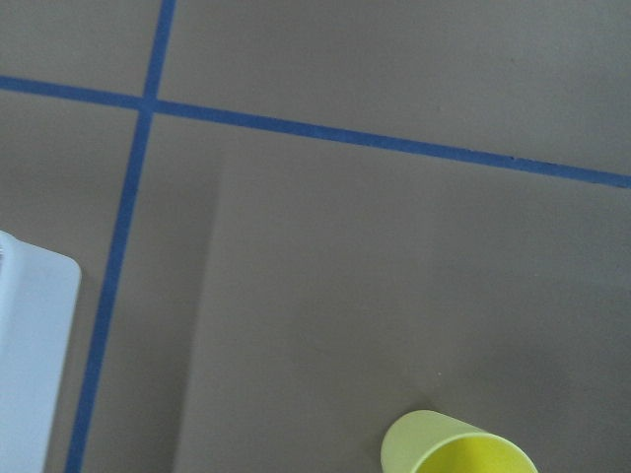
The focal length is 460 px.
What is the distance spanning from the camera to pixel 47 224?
0.984 ft

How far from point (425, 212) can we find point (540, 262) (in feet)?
0.304

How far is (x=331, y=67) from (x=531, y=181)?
0.169m

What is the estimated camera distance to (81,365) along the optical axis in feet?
0.962

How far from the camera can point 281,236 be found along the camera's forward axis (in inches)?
12.41

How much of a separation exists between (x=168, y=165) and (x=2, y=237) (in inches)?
5.08

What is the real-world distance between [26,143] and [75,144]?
0.032 metres

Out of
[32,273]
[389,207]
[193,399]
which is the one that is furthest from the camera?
[389,207]

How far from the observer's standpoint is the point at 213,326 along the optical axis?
11.98 inches

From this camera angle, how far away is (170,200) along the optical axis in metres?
0.310

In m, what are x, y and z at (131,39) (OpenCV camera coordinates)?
(-0.128, -0.139, 0.318)

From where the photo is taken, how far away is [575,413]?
324 mm

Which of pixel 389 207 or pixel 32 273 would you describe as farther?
pixel 389 207

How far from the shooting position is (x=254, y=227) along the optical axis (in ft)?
1.030

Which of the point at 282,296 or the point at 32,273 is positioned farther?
the point at 282,296

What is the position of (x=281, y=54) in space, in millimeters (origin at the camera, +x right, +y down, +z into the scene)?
(-25, -132, 328)

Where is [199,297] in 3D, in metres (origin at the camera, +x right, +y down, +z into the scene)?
(-0.077, 0.039, 0.305)

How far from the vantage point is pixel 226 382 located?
0.302m

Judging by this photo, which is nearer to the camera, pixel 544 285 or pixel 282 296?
pixel 282 296

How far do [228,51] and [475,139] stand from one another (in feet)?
0.621

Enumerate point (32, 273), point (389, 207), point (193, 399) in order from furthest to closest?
point (389, 207) → point (193, 399) → point (32, 273)

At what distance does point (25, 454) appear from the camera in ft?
0.828

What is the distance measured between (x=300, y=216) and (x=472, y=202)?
0.412 feet
